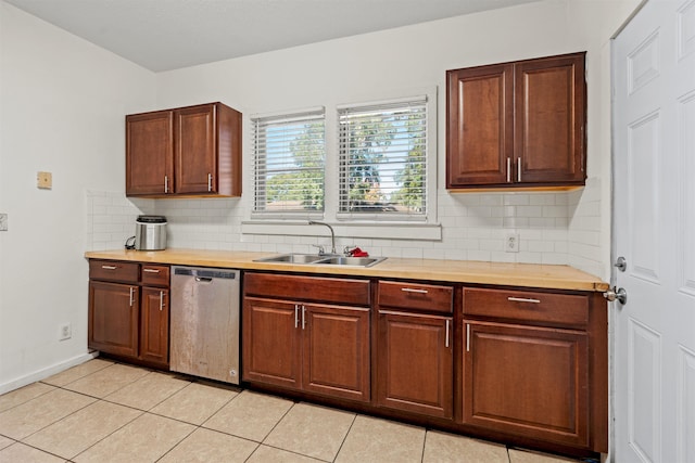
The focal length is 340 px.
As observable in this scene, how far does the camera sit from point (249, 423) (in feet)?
6.74

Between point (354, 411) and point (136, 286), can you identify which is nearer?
point (354, 411)

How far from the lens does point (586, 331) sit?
171 cm

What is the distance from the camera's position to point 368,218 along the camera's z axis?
9.21 ft

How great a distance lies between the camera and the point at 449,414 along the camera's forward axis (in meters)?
1.92

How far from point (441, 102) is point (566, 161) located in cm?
101

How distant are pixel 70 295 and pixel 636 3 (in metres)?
4.06

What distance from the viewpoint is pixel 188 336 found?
2.54 metres

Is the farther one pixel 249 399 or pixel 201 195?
pixel 201 195

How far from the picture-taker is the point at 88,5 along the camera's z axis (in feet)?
7.99

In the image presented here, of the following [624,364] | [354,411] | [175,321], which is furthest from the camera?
[175,321]

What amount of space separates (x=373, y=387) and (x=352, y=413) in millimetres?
266

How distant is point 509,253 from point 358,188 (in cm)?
126

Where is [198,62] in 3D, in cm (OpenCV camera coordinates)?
(-145, -165, 331)

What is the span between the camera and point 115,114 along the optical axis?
3.18 metres

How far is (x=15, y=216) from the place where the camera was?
8.01 ft

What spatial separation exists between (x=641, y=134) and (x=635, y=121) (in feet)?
0.26

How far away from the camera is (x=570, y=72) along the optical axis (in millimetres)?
1968

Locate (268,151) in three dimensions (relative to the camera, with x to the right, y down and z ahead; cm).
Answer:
(-73, -75, 317)

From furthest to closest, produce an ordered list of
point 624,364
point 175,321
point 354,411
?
point 175,321
point 354,411
point 624,364

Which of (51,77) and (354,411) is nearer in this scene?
(354,411)

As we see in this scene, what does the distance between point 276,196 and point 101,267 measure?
5.18 feet

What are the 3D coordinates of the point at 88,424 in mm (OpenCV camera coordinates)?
(-1535, 1146, 2016)
